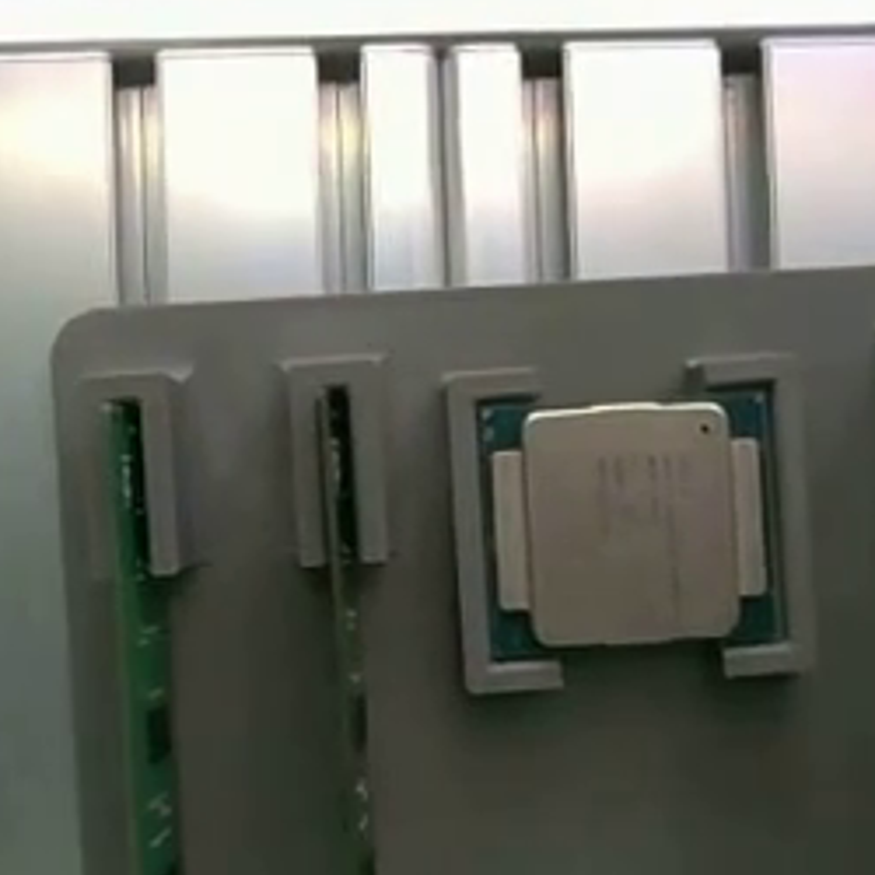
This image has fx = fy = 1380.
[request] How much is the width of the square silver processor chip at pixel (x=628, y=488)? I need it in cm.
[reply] roughly 4 cm
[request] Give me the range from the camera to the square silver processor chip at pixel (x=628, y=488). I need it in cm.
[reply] 25 cm.
